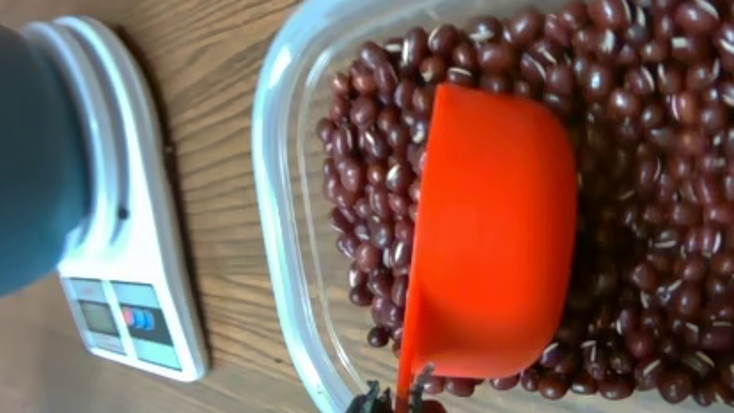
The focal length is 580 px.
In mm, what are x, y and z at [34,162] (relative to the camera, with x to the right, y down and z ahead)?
(-159, -21, 287)

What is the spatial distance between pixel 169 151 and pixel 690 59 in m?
0.289

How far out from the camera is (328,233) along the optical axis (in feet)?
0.519

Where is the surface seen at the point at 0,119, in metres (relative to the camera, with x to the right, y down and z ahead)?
(-0.167, -0.040, 0.276)

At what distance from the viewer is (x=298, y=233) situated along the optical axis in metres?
0.155

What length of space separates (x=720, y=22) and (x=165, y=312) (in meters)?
0.305

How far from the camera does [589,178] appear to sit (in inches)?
4.89

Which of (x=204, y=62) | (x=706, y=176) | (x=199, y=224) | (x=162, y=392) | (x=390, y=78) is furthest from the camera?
(x=162, y=392)

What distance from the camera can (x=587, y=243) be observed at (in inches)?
5.07

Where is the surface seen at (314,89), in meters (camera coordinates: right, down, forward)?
(-0.013, -0.029, 0.146)

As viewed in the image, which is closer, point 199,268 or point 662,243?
point 662,243

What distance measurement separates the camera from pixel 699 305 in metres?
0.117

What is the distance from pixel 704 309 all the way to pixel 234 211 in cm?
23.2

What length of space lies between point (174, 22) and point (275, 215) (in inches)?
7.97

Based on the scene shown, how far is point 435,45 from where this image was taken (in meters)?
0.130

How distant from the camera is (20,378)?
655 millimetres

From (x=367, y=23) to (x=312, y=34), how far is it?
1.3 centimetres

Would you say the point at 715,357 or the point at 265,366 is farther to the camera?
the point at 265,366

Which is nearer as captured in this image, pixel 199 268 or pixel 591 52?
pixel 591 52

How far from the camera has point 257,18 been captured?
0.263m

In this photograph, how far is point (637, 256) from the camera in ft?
0.408

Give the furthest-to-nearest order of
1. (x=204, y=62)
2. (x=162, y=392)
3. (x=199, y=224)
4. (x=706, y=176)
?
1. (x=162, y=392)
2. (x=199, y=224)
3. (x=204, y=62)
4. (x=706, y=176)

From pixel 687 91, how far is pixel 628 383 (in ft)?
0.222
